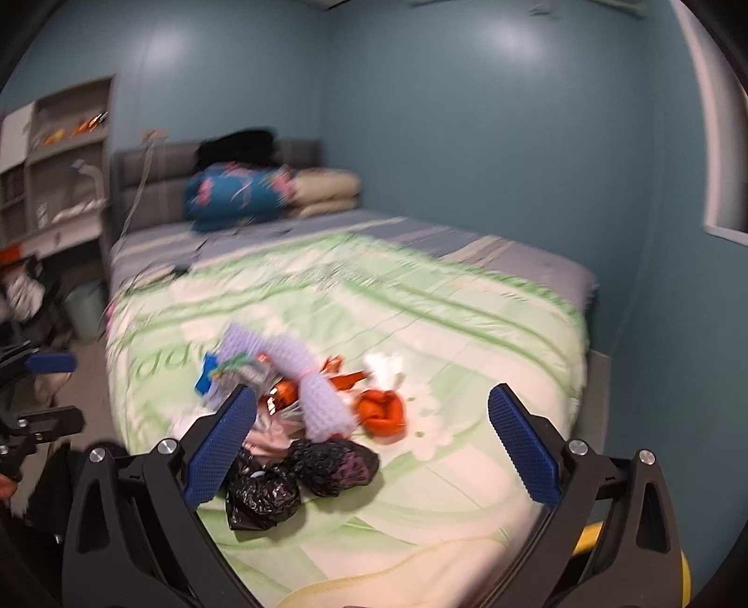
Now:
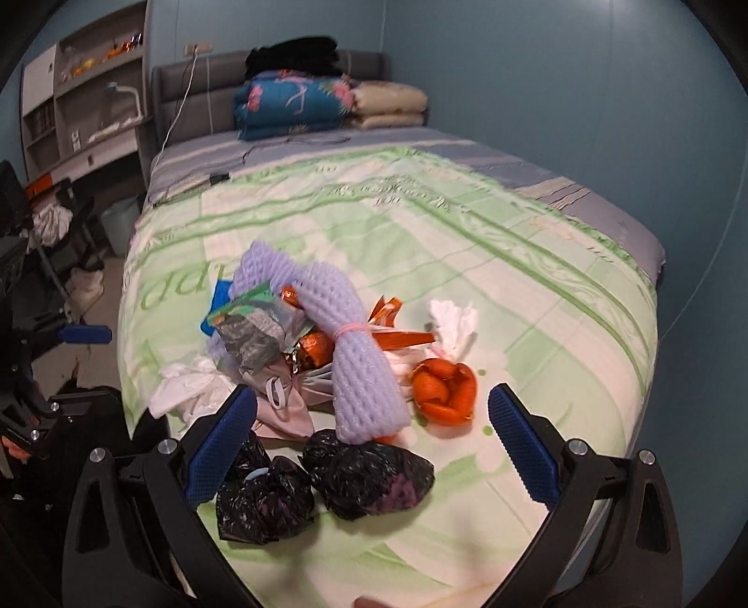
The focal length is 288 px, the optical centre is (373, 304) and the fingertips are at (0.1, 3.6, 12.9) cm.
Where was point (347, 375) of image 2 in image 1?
[310, 397]
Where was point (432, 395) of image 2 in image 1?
[372, 413]
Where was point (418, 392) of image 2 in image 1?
[362, 414]
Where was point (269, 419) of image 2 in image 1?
[259, 441]
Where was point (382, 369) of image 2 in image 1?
[332, 392]
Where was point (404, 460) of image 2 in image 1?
[355, 446]
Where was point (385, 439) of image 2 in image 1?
[341, 436]
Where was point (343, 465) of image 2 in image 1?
[314, 452]
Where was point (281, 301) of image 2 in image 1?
[258, 361]
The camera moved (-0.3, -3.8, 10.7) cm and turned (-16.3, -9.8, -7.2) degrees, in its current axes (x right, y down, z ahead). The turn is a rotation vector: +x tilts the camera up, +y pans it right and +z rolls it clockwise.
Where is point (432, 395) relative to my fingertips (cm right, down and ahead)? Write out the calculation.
In image 1: (372, 413)
Lens distortion: small
Corrected for the turn = (372, 413) rotated by (16.3, 9.8, 7.2) degrees = (412, 329)
Shift in y = 329 - 395 = -66 px
Pixels from centre = 329 - 304 = 25 px
Depth = (focal length · move down - pixels from centre · move ahead) / shift = (288 · (-3.8) - 25 · 10.7) / (-66) = (-1094.4 - 267.5) / (-66) = -1361.9 / (-66) = 20.6 cm
Right of the camera ≈ 4.4 cm
Down from the camera ≈ 6.9 cm
From the fingertips = (right, down, depth) - fingertips = (4.4, 6.9, 20.6) - (0.1, 3.6, 12.9) = (4.3, 3.3, 7.7) cm
If I closed now, would that point be between the fingertips? no
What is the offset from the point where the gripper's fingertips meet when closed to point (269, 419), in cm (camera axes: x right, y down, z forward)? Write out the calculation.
In image 1: (259, 441)
Lens distortion: too large to triangulate
Estimated depth ≈ 19.2 cm
Right of the camera ≈ -7.7 cm
Down from the camera ≈ 8.5 cm
From the fingertips = (right, down, depth) - fingertips = (-7.7, 8.5, 19.2) - (0.1, 3.6, 12.9) = (-7.8, 4.9, 6.3) cm
If I closed now, would that point be between the fingertips? no
